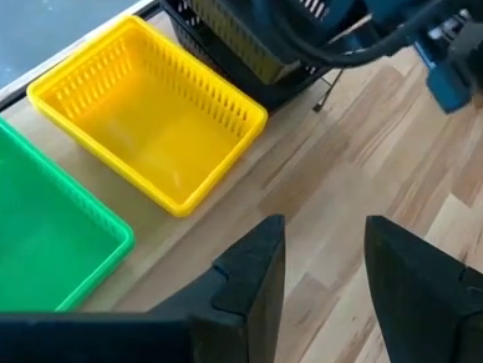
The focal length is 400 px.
| width across the yellow basket @ 158,116 | 15.7 centimeters. |
| distance from camera to the black basket @ 197,38 | 40.4 centimeters. |
| the yellow basket @ 158,116 distance to camera | 38.3 centimeters. |
